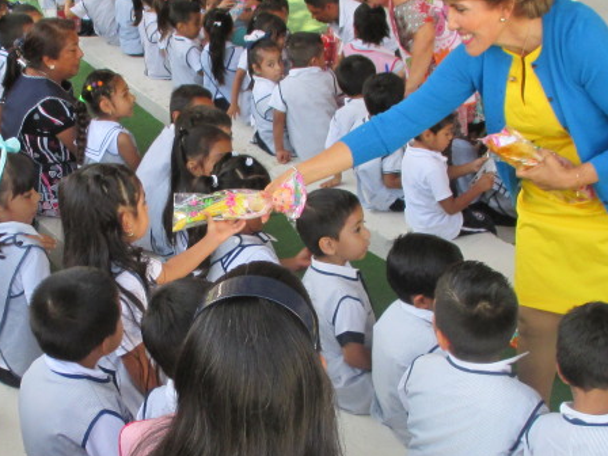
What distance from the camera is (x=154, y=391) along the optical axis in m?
2.16

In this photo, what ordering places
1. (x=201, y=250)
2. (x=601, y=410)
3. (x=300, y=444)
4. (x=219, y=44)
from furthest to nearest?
1. (x=219, y=44)
2. (x=201, y=250)
3. (x=601, y=410)
4. (x=300, y=444)

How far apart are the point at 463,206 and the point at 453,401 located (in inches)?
77.3

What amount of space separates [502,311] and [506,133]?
437mm

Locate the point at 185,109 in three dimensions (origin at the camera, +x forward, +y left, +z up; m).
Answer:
(3.99, 0.49, 0.48)

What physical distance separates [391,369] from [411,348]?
0.32 feet

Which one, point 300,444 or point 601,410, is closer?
point 300,444

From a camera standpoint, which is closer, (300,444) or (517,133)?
(300,444)

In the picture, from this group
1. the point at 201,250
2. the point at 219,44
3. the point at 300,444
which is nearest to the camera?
the point at 300,444

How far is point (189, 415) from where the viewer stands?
4.38 feet

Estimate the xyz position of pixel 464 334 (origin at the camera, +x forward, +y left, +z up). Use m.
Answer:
(2.21, -0.35, -0.24)

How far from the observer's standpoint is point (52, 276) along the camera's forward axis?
7.55 ft

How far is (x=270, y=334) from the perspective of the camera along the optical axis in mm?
1296

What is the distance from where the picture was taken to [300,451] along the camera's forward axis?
1317mm

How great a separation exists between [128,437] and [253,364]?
46 cm

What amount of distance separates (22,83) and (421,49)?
1800 millimetres

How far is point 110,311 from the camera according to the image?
2.27 metres

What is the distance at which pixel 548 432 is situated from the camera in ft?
6.96

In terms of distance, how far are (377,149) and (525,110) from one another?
0.36 meters

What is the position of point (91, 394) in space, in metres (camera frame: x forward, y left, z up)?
(2.25, 0.50, -0.39)

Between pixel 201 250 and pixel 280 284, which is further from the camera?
pixel 201 250

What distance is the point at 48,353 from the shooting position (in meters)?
2.27

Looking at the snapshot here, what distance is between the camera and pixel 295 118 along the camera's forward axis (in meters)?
4.93
